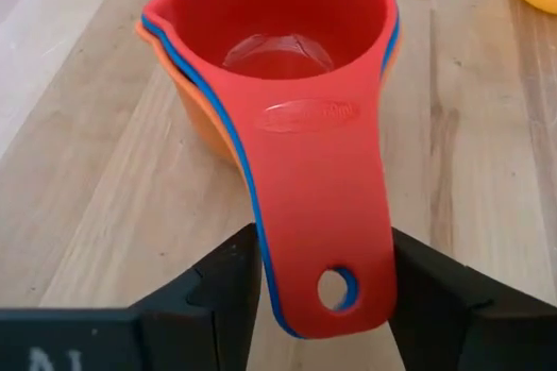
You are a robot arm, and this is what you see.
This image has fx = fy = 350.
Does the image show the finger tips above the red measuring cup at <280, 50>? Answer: No.
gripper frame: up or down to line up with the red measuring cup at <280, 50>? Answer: Up.
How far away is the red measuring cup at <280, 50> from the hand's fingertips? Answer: About 9.2 cm.
